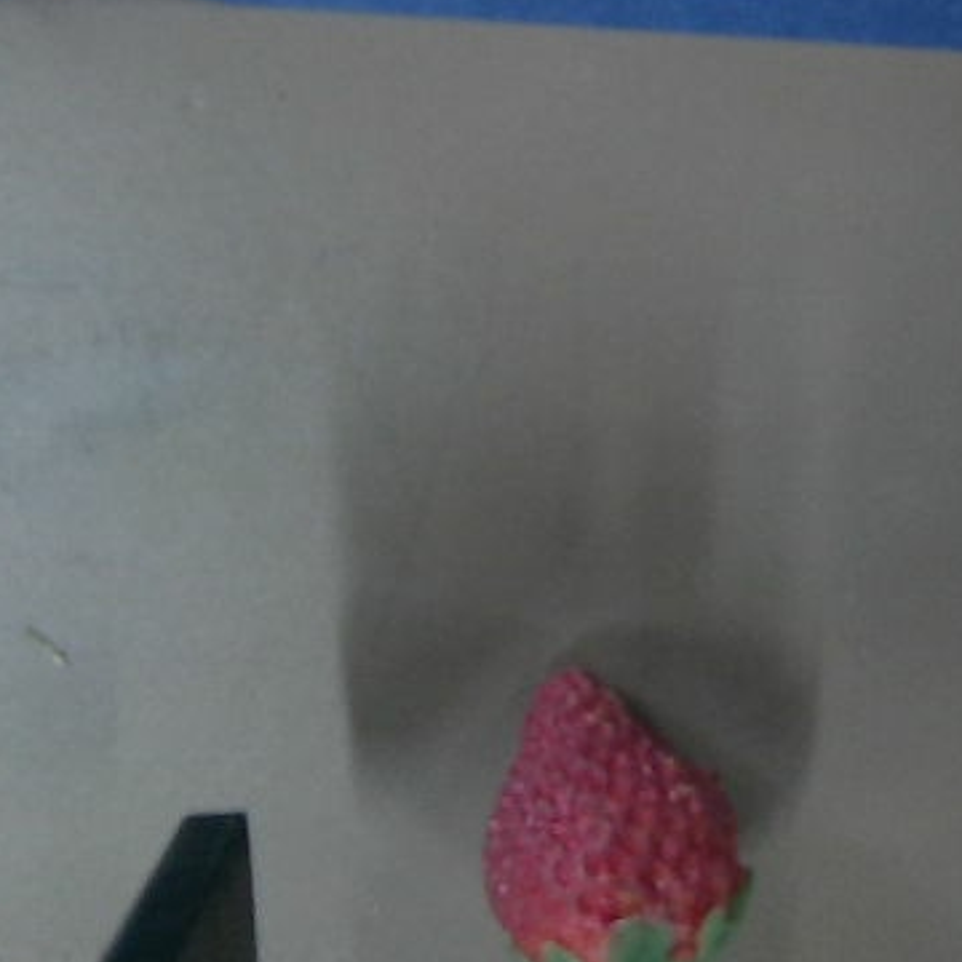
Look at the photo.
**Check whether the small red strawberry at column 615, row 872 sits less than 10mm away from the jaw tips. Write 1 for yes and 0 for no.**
0

